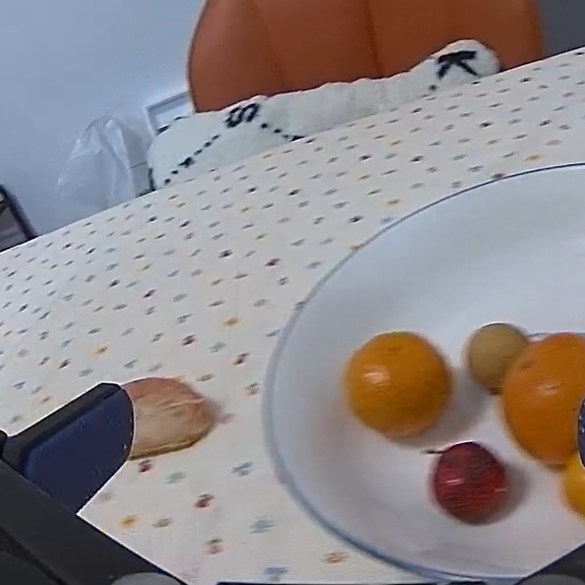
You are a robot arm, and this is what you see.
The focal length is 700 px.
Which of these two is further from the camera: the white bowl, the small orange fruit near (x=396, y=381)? the white bowl
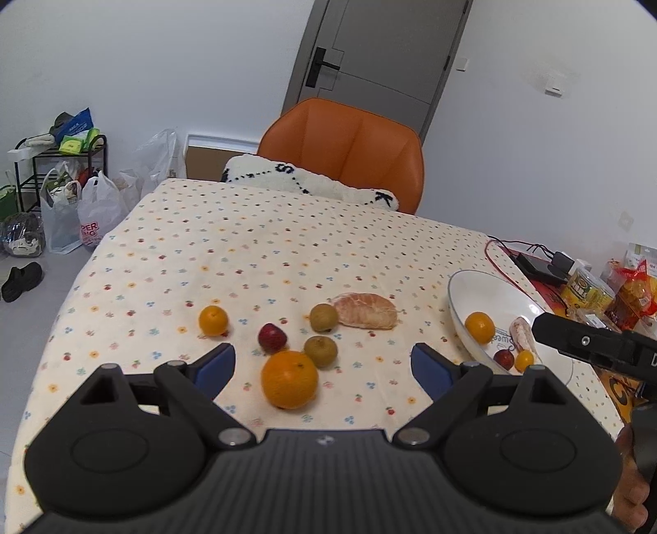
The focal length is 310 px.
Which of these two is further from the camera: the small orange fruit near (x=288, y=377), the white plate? the white plate
